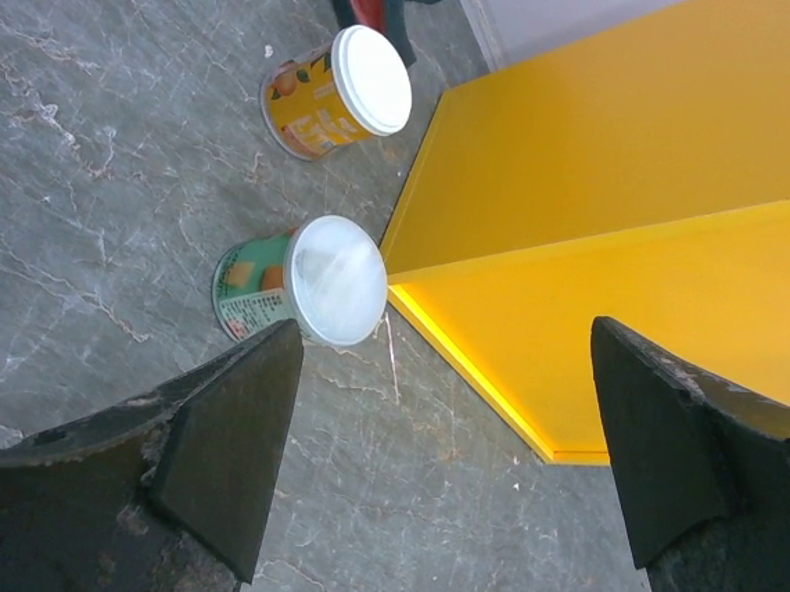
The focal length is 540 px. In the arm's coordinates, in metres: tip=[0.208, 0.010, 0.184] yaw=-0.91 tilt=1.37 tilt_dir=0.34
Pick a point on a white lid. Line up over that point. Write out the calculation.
White lid: at (370, 75)
Going straight down, the gripper lands at: (107, 374)
Error right in the image: about 0.082 m
Error up in the image: about 0.180 m
Image right, in the arm's axes = (cos(yaw), sin(yaw)) = (cos(-0.91), sin(-0.91)) = (0.614, -0.790)
Image up, in the arm's axes = (-sin(yaw), cos(yaw)) = (0.790, 0.614)
Move = error right * image right + error up * image up = 0.082 * (0.614, -0.790) + 0.180 * (0.790, 0.614) = (0.193, 0.046) m
New position = tip + move = (0.208, 0.010) + (0.193, 0.046) = (0.401, 0.056) m
Distance to move = sqrt(0.193^2 + 0.046^2) = 0.198 m
Already lined up (within 0.02 m)? 0.198 >= 0.02, so no
